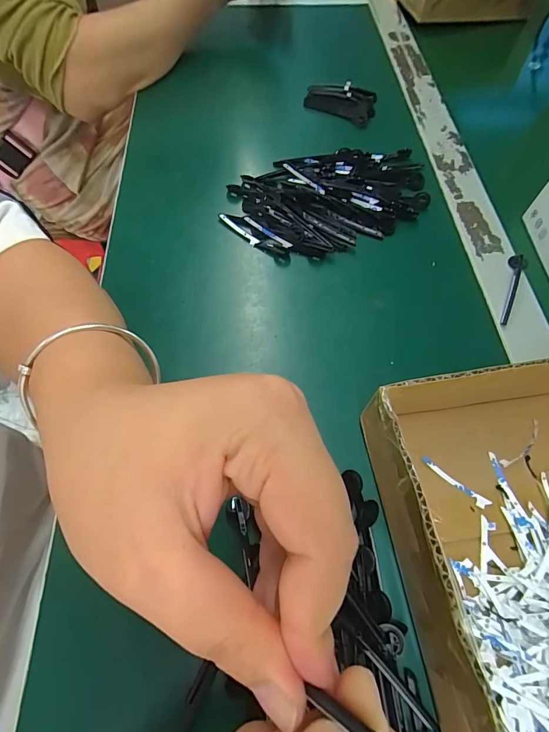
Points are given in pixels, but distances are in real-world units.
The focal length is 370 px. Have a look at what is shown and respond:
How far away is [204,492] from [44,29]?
0.456m

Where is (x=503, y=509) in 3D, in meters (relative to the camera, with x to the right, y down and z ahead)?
(0.130, 0.082, 0.211)

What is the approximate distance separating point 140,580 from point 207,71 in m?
0.542

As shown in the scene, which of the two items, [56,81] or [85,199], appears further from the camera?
[85,199]

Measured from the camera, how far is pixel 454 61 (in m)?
0.563

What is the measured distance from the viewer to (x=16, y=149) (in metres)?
0.554

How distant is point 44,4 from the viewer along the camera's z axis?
0.329m

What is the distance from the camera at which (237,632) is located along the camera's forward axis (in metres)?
0.092

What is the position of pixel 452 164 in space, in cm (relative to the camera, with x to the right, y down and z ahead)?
(17.2, -19.6, 35.9)

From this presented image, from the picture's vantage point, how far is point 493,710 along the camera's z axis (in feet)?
0.428

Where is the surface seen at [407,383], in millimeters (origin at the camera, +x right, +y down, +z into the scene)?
(71, 9, 199)

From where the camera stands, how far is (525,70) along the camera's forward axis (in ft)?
1.922

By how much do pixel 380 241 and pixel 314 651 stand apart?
0.964ft

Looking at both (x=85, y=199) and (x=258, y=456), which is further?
(x=85, y=199)

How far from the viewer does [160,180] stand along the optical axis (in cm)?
35.2

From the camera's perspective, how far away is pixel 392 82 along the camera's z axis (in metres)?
0.431

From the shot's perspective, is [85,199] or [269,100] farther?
[85,199]

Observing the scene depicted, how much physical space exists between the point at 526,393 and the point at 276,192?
24.6cm

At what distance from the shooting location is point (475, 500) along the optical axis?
0.215 meters

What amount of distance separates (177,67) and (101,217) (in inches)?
11.62

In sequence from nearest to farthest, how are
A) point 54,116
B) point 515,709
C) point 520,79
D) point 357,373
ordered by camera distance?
point 515,709
point 357,373
point 54,116
point 520,79

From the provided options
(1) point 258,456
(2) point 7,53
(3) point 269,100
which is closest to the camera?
(1) point 258,456

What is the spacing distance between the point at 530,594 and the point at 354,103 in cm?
44.9
